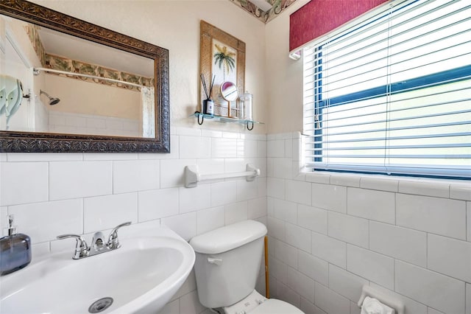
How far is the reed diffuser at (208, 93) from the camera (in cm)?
113.0
